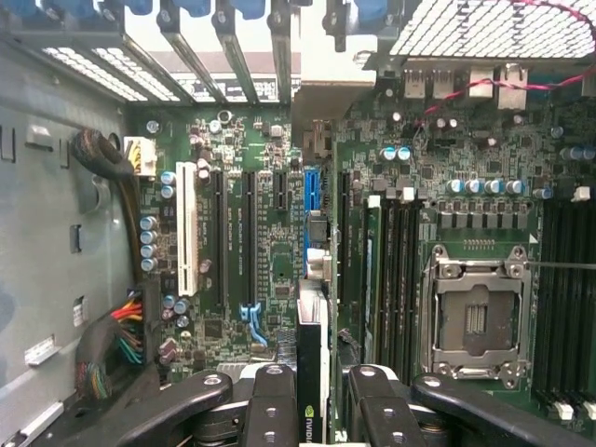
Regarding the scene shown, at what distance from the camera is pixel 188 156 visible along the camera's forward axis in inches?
9.61

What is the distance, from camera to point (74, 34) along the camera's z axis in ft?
0.439

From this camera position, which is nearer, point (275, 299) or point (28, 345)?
point (28, 345)

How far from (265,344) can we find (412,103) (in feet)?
0.605

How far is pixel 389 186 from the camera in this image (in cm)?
24.6

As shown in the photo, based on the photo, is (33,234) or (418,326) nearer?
(33,234)

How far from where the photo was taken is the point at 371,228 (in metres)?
0.234

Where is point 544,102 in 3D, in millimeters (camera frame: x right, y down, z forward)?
(165, -84, 243)

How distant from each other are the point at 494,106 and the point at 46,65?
0.783ft

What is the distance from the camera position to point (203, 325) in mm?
253

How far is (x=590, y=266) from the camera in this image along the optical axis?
25.1 centimetres

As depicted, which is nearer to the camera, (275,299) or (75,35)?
(75,35)

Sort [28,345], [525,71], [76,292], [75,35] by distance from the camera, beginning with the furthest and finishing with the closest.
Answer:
[525,71] → [76,292] → [28,345] → [75,35]

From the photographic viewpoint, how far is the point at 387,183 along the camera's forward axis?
246mm

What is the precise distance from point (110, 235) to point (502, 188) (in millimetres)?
255

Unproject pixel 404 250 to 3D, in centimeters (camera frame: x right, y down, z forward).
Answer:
(7.3, 1.5, 24.9)

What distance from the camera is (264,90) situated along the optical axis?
0.243 metres

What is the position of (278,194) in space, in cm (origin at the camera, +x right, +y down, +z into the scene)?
(-1.2, -2.2, 23.8)

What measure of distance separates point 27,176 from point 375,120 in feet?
0.639

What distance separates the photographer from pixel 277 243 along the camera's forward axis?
0.819 ft

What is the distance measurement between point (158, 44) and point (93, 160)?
0.068 m

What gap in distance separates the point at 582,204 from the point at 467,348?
0.402 ft

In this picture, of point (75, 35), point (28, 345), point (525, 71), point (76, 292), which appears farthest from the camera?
point (525, 71)
